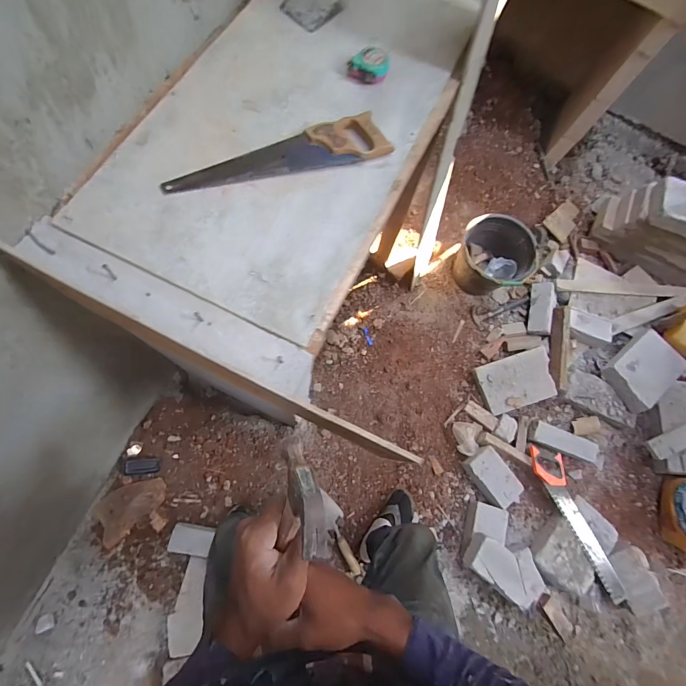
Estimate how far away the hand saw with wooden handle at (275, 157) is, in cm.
62.3
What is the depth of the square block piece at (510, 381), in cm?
144.3
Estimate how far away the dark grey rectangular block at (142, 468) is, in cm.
119.0
